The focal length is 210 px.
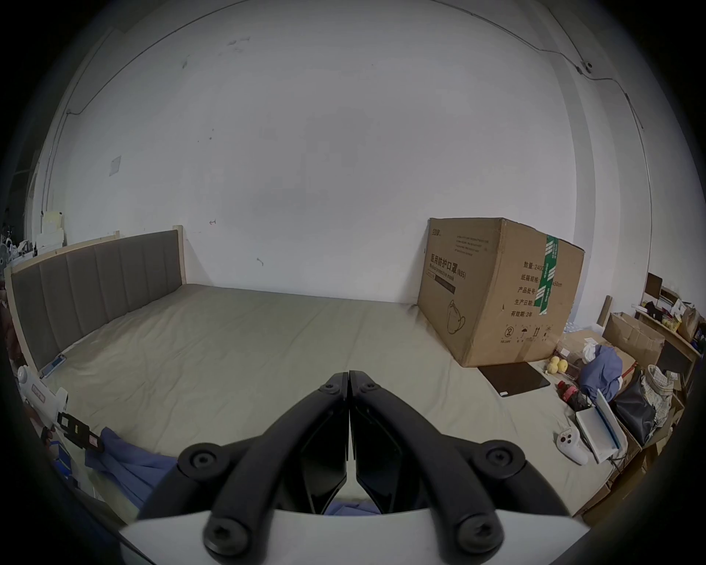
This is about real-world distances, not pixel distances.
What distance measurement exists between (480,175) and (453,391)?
1.15 m

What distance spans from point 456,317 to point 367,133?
100.3cm

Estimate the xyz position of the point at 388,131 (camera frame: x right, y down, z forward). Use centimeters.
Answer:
(19.2, -81.8, 92.4)

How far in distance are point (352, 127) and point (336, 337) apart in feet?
3.43

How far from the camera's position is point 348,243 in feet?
3.61

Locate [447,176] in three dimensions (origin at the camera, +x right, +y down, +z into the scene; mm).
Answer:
(526, -592, 991)

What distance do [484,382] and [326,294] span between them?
895 mm

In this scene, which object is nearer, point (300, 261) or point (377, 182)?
point (377, 182)

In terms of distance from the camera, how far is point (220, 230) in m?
1.06

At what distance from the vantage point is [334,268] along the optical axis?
1.14m

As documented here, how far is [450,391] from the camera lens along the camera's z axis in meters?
0.50

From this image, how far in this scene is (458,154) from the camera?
94.7 cm

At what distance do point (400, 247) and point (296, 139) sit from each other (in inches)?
32.79

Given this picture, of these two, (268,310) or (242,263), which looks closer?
(268,310)

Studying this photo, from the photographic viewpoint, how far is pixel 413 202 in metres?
1.04

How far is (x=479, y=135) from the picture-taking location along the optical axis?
2.947 ft

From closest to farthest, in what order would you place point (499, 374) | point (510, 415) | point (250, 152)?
point (510, 415) → point (499, 374) → point (250, 152)

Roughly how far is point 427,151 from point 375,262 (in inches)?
27.35

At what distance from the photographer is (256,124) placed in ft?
2.92

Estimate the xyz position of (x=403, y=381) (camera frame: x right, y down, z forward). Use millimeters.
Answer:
(145, 281, 546)

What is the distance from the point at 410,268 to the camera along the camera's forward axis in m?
1.14

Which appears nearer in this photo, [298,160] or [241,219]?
[298,160]

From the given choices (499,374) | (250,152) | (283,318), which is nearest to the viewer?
(499,374)
